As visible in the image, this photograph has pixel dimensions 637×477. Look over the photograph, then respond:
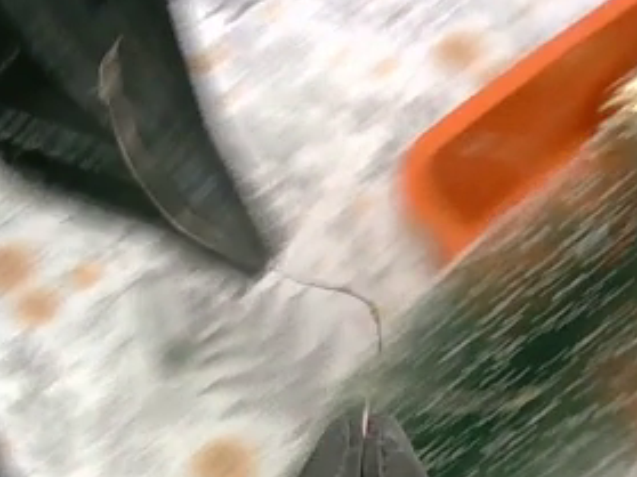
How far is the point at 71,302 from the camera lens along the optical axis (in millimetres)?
621

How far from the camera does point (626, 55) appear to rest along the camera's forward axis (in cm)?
67.8

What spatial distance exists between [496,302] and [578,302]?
0.026 metres

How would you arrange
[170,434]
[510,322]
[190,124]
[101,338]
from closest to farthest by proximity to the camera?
[190,124] < [510,322] < [170,434] < [101,338]

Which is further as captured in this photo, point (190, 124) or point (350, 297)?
point (350, 297)

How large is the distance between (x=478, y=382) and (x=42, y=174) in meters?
0.146

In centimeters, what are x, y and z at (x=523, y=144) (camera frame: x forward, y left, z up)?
(64.5, -14.8, 6.7)

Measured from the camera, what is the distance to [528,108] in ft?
2.034

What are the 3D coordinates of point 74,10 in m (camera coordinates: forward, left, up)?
(0.205, 0.053, 0.050)

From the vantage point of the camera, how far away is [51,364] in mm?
595

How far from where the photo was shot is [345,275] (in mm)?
637

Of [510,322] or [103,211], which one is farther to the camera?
[510,322]

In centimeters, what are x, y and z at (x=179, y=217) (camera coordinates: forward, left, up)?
(22.9, 3.5, 0.5)

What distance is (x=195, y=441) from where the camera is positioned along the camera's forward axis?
22.27 inches

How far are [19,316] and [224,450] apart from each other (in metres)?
0.172

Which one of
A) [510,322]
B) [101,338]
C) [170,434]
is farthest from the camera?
[101,338]

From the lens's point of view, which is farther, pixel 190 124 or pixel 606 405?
pixel 606 405

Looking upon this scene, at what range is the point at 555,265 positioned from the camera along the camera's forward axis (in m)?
0.270

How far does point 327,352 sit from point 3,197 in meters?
0.266

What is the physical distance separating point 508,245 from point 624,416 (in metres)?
0.069

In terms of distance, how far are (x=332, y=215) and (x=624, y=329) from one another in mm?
408

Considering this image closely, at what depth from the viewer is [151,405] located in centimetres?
57.9

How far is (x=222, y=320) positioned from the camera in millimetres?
615
